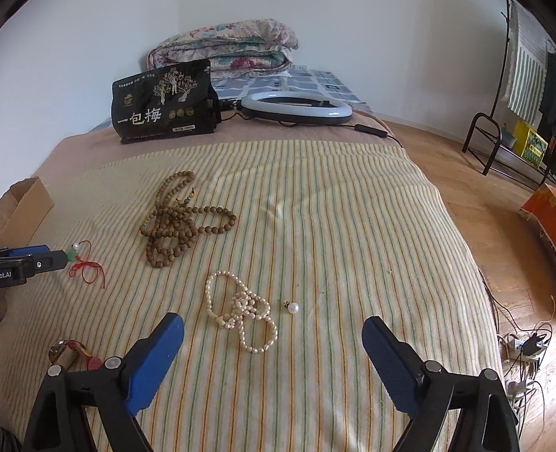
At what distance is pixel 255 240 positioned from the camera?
0.713 feet

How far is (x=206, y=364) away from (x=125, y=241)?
0.162m

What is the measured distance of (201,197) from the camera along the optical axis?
261 millimetres

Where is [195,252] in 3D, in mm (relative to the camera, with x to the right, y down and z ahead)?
(-76, 23, 207)

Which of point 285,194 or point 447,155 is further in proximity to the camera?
point 447,155

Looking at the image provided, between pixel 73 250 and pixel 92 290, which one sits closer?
pixel 92 290

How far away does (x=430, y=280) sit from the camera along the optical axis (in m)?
0.185

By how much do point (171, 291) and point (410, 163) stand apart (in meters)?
0.391

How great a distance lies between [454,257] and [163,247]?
0.311 meters

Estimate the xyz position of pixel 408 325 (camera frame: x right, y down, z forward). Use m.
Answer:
(0.107, 0.078, 0.156)

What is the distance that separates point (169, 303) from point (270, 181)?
0.180 meters

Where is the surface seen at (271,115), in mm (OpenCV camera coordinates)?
(-10, -214, 418)

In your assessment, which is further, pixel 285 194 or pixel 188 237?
pixel 285 194

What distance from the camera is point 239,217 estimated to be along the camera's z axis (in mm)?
239

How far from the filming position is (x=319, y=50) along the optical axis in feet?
4.001

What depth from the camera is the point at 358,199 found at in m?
0.262

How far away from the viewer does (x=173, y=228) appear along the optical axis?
22.6cm

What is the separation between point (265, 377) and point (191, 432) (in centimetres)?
6.7

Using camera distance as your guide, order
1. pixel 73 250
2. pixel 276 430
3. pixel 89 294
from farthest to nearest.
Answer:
1. pixel 73 250
2. pixel 89 294
3. pixel 276 430

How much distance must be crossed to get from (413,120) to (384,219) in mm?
1771

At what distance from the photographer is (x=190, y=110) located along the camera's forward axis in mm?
378

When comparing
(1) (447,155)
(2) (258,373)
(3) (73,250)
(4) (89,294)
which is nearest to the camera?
(2) (258,373)

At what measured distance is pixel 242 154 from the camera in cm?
33.4
